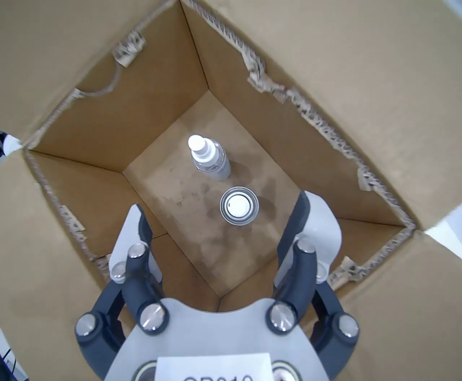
Would the white cap at (203, 148) be too wide for fingers opened to 1 centimeter? (yes/no)
yes
Getting the cardboard box at (339, 102) to the white cap at (203, 148) means moving it which way on screen, right or left?
left
